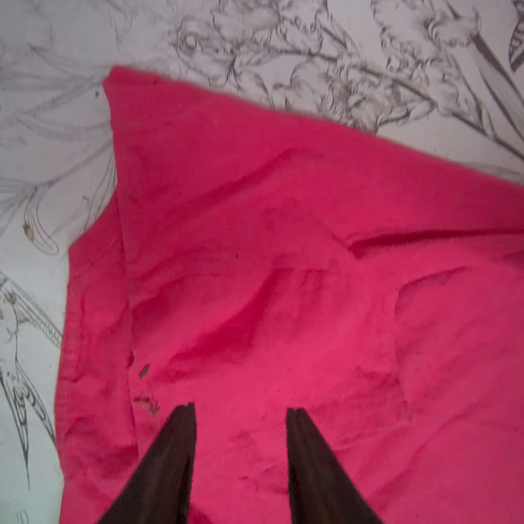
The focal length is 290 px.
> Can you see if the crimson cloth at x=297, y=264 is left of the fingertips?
no
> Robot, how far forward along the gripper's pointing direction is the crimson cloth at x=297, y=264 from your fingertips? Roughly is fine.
0.13m
